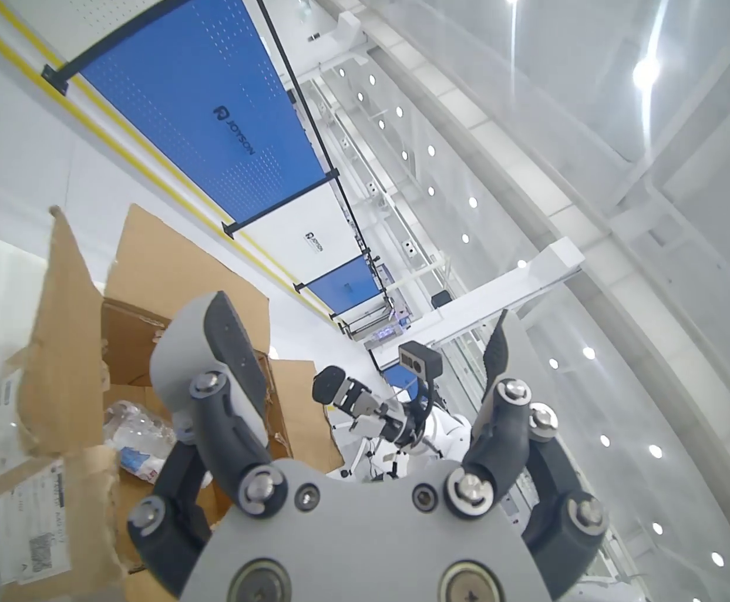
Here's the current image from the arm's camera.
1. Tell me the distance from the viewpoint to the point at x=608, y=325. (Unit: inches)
186.4 in
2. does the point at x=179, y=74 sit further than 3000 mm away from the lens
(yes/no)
no
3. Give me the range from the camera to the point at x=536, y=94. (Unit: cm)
427.1 cm
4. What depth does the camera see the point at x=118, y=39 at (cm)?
127.5 cm
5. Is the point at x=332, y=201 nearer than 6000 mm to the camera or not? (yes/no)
yes
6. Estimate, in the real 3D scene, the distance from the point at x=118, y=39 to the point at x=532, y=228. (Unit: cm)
589.8 cm
